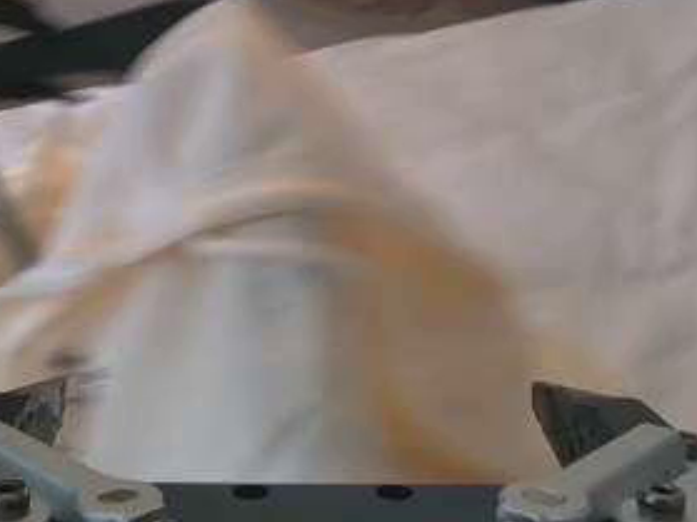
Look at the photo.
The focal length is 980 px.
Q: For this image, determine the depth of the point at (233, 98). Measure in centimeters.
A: 26.4 centimeters
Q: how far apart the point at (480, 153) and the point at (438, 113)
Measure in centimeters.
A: 5.9 centimeters
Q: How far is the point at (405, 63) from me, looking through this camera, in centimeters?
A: 84.1 centimeters
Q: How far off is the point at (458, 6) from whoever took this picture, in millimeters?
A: 2880 millimeters
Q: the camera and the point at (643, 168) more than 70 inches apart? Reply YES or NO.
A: NO
